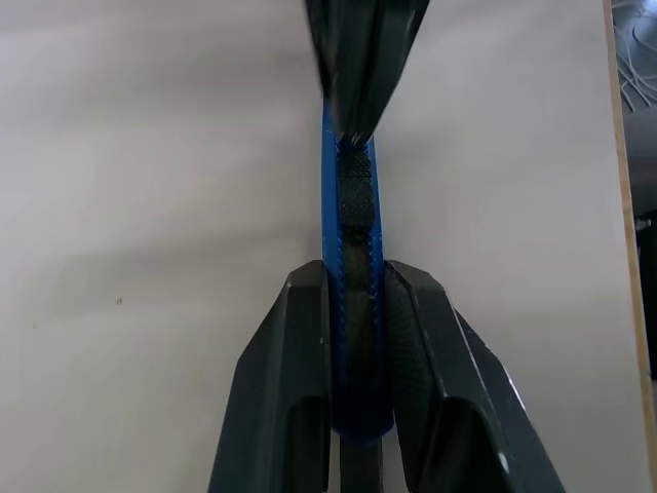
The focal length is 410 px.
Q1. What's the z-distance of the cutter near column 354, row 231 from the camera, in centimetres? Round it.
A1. 9 cm.

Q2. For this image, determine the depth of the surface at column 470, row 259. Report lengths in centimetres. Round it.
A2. That's 11 cm.

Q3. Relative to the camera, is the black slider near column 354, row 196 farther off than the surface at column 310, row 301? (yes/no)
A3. Yes

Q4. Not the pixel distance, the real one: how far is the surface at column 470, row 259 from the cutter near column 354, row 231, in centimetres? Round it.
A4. 3 cm

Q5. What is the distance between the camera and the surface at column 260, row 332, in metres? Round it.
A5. Roughly 0.07 m.

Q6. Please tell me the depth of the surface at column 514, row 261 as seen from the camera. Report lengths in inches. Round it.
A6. The camera is 4 in from the surface at column 514, row 261.

